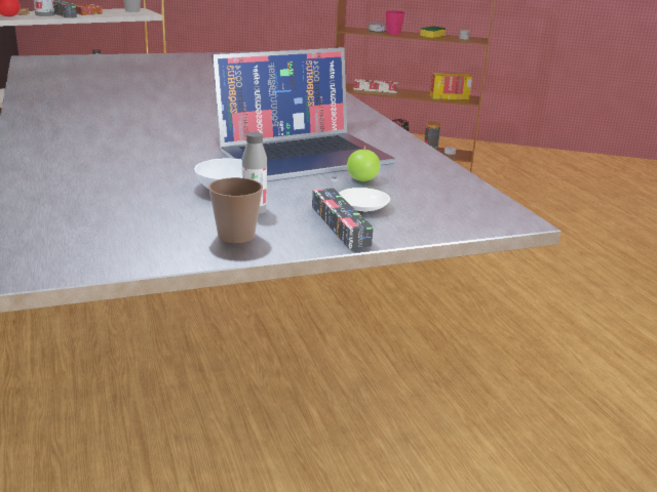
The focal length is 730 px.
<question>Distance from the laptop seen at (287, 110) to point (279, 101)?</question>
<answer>3 cm</answer>
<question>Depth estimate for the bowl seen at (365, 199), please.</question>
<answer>142 cm</answer>
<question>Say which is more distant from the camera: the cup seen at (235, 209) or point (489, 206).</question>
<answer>point (489, 206)</answer>
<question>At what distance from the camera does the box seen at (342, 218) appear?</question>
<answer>124 cm</answer>
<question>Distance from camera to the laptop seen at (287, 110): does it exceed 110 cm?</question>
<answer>yep</answer>
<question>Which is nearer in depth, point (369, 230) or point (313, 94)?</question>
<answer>point (369, 230)</answer>
